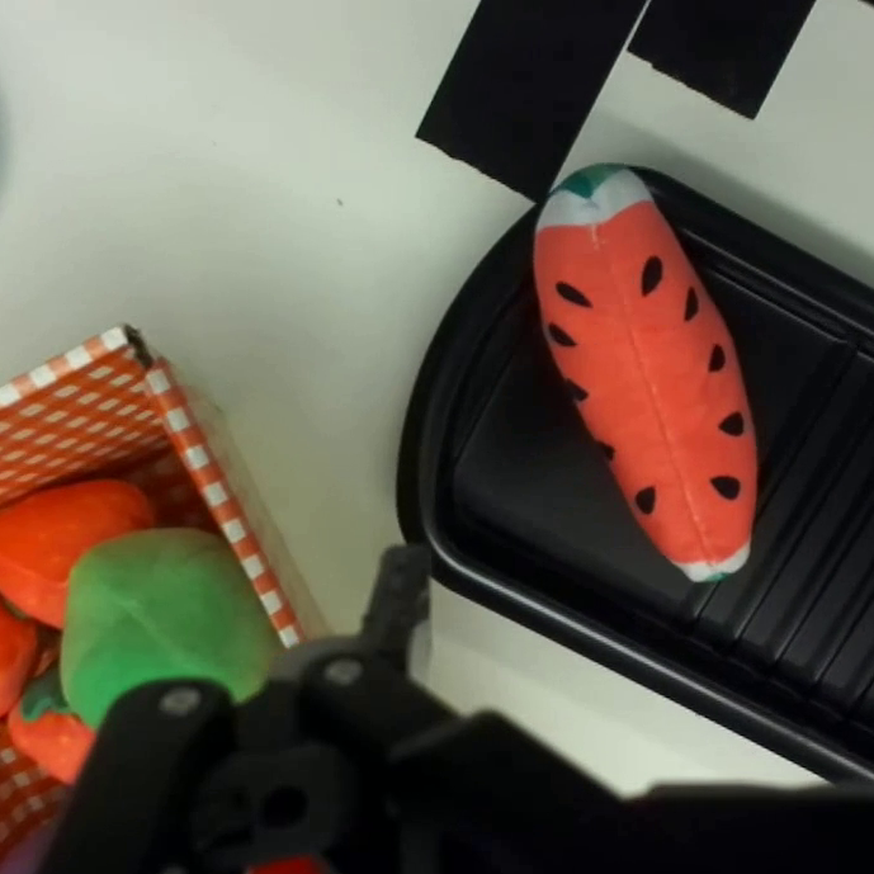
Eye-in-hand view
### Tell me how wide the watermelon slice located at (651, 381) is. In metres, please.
0.053 metres

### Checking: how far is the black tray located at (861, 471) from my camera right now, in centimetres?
33.2 centimetres

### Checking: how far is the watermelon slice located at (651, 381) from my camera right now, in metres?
0.279 metres

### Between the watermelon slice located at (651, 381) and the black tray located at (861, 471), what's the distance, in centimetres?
10.3 centimetres

